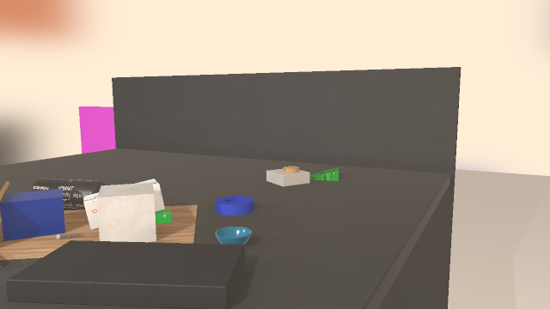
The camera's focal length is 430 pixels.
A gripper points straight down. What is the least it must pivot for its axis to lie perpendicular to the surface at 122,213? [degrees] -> 90
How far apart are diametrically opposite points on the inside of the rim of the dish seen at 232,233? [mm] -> 49
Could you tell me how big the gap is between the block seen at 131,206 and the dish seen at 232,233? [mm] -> 87
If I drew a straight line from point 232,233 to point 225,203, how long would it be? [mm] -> 132
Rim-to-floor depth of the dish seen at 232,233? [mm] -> 14
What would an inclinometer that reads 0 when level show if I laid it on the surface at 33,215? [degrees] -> 90
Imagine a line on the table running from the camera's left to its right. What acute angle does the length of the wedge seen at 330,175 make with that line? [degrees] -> 12
